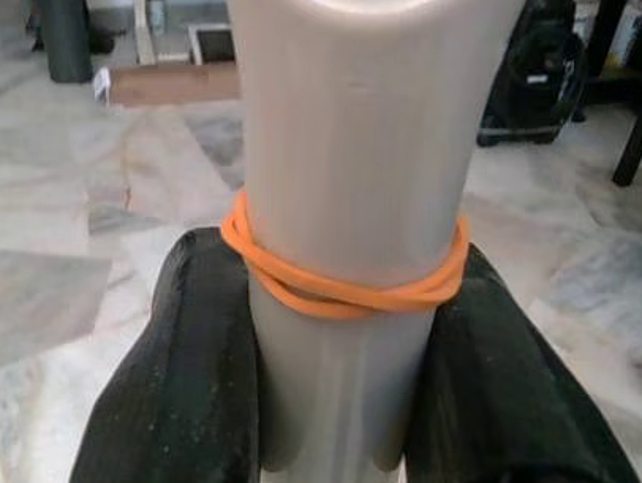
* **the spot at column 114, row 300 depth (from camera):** 1.158 m
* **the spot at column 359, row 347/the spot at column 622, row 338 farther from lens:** the spot at column 622, row 338
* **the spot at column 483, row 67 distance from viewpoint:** 0.061 m
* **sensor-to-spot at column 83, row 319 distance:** 1.117 m
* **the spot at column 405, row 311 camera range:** 0.065 m
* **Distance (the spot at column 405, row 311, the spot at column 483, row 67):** 0.025 m
